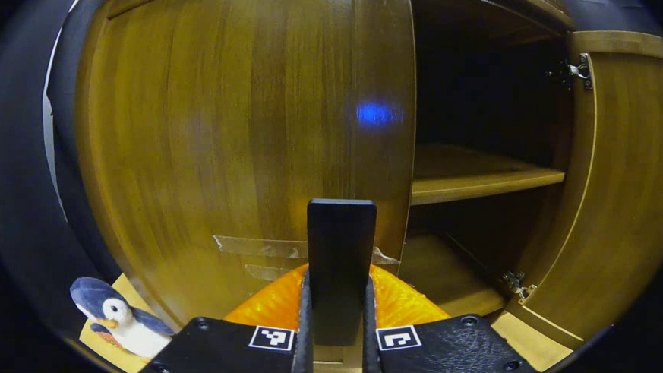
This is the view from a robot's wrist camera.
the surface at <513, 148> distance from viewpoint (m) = 0.311
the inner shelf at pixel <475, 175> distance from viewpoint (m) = 0.227
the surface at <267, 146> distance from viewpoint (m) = 0.137
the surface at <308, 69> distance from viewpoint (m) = 0.122
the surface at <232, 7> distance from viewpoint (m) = 0.102
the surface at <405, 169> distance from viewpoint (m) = 0.143
